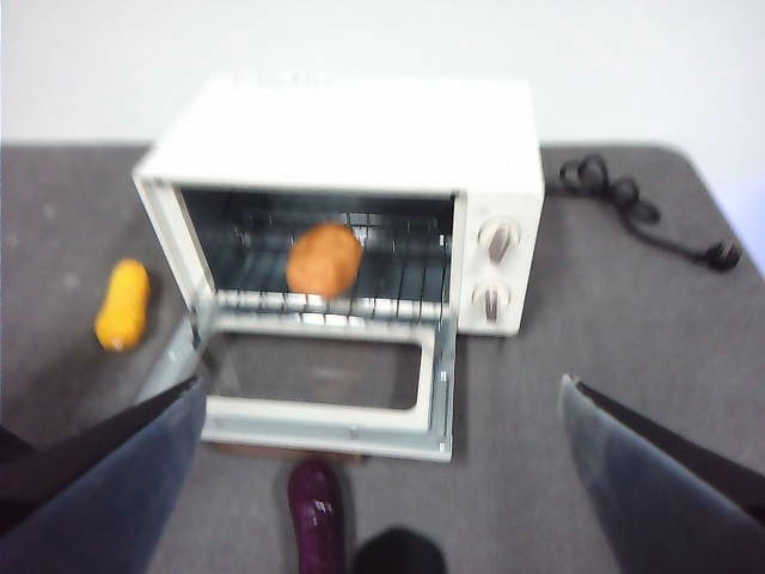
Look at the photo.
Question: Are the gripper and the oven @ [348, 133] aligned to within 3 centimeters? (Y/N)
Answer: N

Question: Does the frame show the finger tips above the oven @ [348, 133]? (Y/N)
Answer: N

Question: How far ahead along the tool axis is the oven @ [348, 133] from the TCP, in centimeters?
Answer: 43 centimeters

